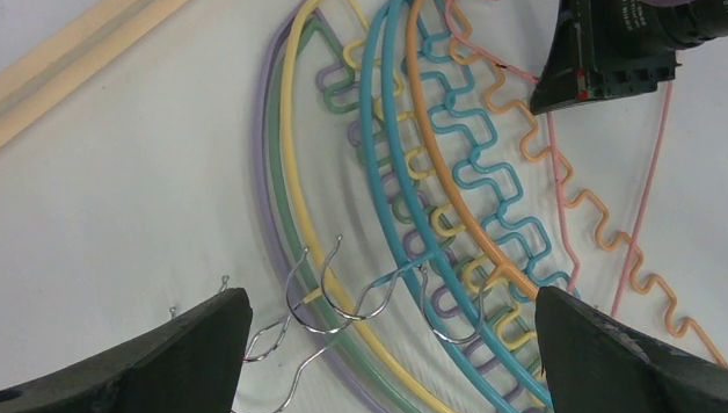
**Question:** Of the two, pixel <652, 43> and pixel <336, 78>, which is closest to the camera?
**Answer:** Pixel <652, 43>.

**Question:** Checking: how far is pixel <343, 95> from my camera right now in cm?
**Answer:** 38.7 cm or so.

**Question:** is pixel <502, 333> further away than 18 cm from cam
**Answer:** Yes.

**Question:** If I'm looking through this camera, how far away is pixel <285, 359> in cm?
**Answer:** 34.0 cm.

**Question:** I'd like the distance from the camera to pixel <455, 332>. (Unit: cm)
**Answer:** Depth: 36.6 cm.

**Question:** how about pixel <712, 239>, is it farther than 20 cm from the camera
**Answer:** Yes.

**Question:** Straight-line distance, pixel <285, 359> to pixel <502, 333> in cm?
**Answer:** approx 15.9 cm

